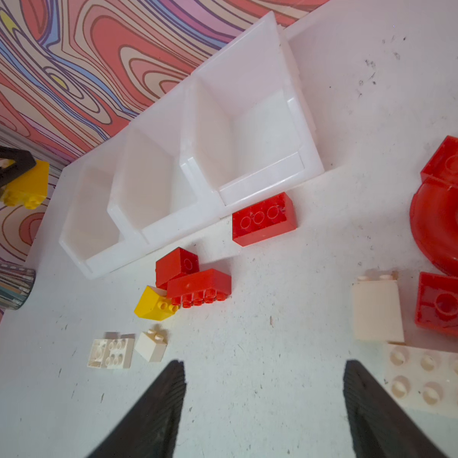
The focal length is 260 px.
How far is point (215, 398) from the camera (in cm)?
23.6
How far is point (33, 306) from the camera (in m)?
0.510
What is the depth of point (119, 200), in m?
0.310
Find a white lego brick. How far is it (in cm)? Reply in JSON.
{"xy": [454, 385], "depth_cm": 14.3}
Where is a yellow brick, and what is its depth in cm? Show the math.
Location: (154, 307)
Edge pixels: (140, 299), (168, 317)
Span in the image = sqrt((168 - 140)**2 + (317 - 299)**2) = 33 px
True span ~ 3.7 cm
Depth = focal length * true span / span in the image = 260 * 3.7 / 33 = 29.2 cm
